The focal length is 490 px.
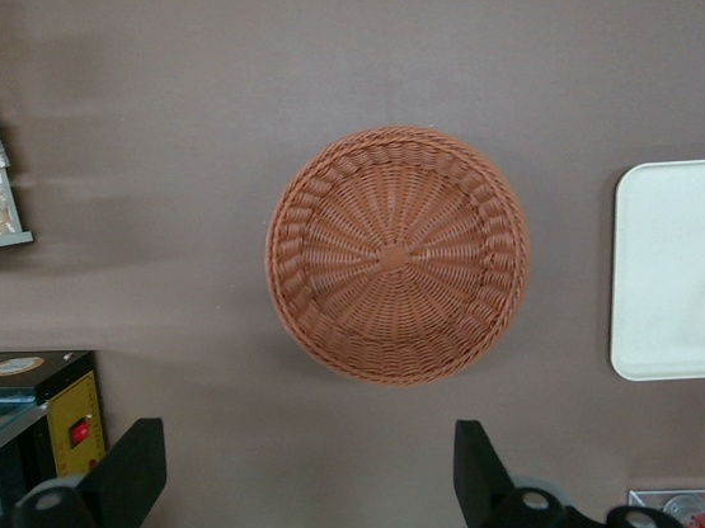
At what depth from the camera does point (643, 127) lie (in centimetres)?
56.3

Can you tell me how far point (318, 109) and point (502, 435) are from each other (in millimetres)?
470

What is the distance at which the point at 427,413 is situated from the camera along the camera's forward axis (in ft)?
2.082

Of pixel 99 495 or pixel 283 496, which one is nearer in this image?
pixel 99 495

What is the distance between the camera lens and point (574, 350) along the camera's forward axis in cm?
61.2

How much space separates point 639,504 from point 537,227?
39.3cm

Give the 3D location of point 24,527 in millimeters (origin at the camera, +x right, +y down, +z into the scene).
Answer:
(-65, 52, 96)

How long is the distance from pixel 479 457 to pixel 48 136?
650 millimetres

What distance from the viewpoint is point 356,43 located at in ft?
1.840

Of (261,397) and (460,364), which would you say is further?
(261,397)

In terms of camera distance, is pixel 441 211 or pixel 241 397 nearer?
pixel 441 211

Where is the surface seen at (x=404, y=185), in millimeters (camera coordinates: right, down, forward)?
(60, -91, 573)

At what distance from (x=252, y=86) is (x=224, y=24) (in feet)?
0.246

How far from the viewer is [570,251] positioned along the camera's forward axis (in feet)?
1.940

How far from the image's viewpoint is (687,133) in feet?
1.845

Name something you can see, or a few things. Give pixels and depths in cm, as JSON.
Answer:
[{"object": "wicker basket", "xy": [398, 254], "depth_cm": 59.0}]

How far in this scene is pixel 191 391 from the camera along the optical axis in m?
0.643

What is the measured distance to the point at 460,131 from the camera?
0.572 metres
